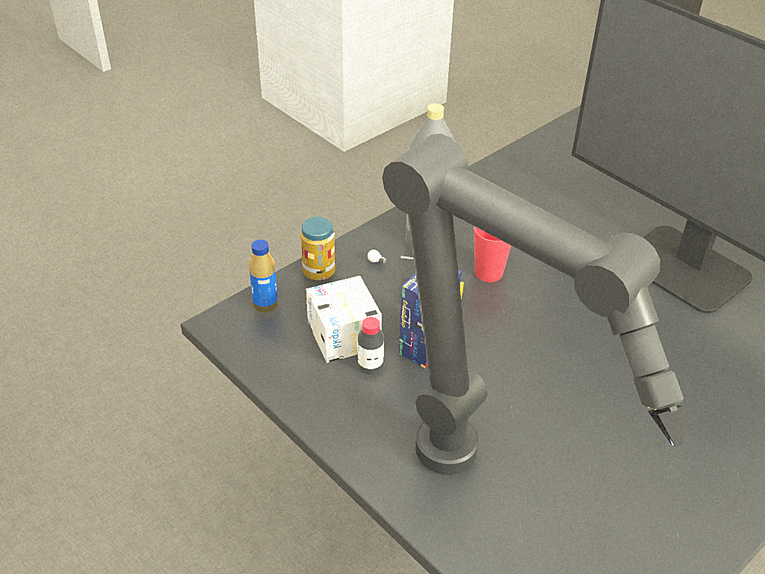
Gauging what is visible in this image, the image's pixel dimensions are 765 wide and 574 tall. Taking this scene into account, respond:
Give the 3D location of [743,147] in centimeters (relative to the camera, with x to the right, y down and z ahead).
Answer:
(62.8, -24.2, 157.3)

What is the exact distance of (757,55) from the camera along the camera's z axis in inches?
58.18

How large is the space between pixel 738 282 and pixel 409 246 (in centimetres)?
64.6

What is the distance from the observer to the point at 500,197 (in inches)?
44.15

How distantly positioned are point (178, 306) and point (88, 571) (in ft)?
2.844

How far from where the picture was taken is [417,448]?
143.5cm

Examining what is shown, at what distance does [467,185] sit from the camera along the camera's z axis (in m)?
1.122

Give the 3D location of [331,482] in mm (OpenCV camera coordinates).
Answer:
(-126, 481, 2228)

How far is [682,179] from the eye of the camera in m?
1.702

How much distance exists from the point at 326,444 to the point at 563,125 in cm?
110.0

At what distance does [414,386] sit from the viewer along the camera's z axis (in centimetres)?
156.4

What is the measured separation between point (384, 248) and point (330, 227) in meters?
0.173

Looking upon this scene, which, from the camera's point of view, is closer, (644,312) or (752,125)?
(644,312)

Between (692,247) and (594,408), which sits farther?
(692,247)

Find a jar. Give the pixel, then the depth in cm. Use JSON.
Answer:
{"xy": [317, 248], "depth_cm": 169.7}

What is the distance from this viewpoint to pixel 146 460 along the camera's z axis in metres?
2.266

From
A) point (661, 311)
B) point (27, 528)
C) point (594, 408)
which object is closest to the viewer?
point (594, 408)

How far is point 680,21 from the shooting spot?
1.554m
